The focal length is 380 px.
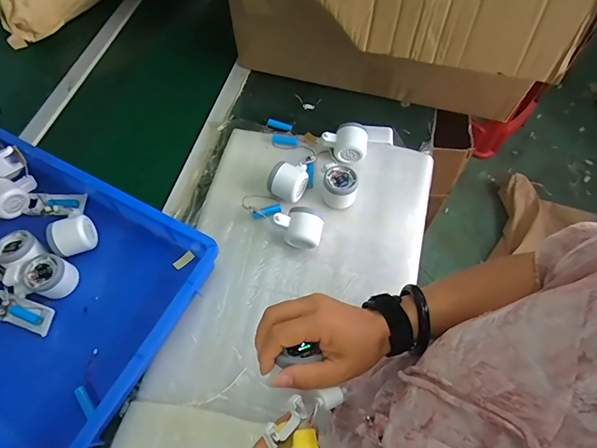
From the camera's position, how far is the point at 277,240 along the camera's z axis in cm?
62.2

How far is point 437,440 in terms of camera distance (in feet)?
0.875

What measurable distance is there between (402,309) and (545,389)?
0.493ft

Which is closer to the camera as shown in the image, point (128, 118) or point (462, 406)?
point (462, 406)

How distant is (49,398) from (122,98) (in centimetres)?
57.8

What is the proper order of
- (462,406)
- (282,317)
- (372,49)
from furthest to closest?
(372,49)
(282,317)
(462,406)

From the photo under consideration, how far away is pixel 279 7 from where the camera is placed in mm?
652

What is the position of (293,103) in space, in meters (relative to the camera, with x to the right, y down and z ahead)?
(-0.010, -0.248, 0.779)

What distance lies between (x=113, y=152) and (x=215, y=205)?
0.289m

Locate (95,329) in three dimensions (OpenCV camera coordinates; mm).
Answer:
(-303, 157, 564)

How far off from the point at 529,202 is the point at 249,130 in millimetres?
1126

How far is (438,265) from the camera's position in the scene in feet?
4.434

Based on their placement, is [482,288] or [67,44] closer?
[482,288]

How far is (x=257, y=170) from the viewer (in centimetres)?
69.0

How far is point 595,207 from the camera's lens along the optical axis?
146.3 cm

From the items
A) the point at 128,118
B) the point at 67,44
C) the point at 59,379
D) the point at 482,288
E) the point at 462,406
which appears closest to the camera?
the point at 462,406

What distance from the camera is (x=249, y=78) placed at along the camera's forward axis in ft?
2.635

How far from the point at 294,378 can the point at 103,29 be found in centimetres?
94.9

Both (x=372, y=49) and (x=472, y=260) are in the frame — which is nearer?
(x=372, y=49)

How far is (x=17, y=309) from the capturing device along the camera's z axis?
1.860ft

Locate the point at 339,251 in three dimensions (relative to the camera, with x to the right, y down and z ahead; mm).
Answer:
(68, 45, 625)

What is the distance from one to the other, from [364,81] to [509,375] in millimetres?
638

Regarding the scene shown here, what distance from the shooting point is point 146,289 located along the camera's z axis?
0.597m
